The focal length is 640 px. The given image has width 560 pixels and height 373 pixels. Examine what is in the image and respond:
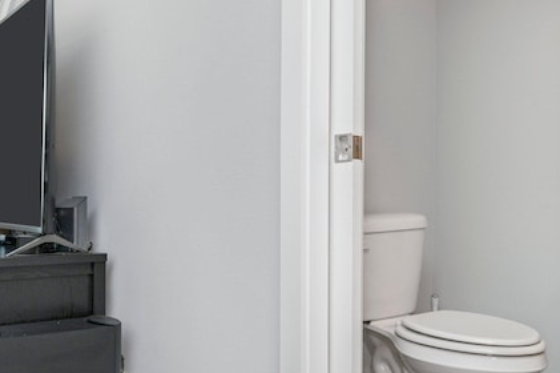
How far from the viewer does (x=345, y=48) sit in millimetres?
1519

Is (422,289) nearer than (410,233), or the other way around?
(410,233)

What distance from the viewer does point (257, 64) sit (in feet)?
5.48

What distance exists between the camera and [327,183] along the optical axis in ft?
4.91

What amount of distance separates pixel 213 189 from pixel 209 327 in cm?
39

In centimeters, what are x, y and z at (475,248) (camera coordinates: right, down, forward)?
(76, 24, 247)

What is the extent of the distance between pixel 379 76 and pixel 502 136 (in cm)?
52

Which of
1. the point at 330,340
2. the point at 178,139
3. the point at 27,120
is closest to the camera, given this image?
the point at 330,340

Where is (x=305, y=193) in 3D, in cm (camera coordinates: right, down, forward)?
(6, 2, 148)

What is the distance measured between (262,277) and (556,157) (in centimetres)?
121

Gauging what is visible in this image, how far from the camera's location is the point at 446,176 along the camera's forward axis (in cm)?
258

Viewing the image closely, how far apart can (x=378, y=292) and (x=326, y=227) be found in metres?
0.73

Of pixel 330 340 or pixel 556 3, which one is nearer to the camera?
pixel 330 340

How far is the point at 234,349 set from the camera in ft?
5.61

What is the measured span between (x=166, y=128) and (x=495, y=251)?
130cm

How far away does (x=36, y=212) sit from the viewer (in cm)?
223

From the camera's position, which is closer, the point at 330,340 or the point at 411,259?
the point at 330,340

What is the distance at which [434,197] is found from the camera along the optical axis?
2608 mm

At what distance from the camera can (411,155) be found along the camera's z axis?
2516 mm

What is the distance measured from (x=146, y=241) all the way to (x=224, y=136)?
56cm

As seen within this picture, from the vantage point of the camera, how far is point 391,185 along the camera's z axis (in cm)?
243

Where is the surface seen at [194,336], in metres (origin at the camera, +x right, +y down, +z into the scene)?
(-0.25, 0.44, 1.88)

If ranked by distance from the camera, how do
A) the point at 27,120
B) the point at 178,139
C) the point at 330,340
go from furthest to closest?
the point at 27,120
the point at 178,139
the point at 330,340
